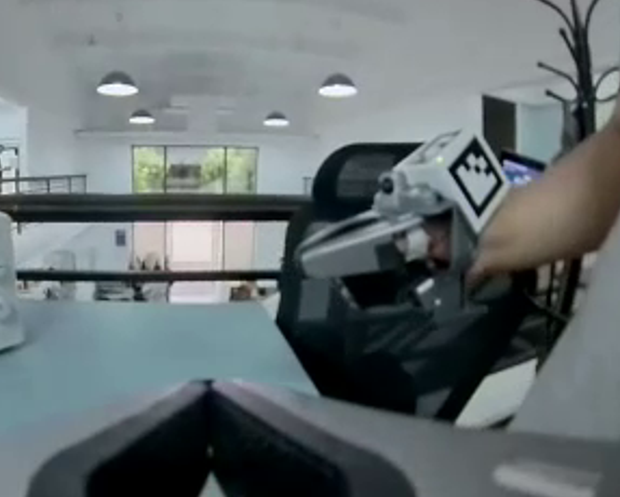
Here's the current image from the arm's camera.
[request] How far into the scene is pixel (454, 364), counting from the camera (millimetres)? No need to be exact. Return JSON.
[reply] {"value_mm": 505}
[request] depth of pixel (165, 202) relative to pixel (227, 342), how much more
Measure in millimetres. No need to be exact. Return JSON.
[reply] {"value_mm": 143}
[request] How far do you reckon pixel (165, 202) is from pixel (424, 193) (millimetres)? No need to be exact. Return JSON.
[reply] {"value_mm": 686}
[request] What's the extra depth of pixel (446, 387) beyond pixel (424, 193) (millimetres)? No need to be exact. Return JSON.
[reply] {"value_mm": 218}
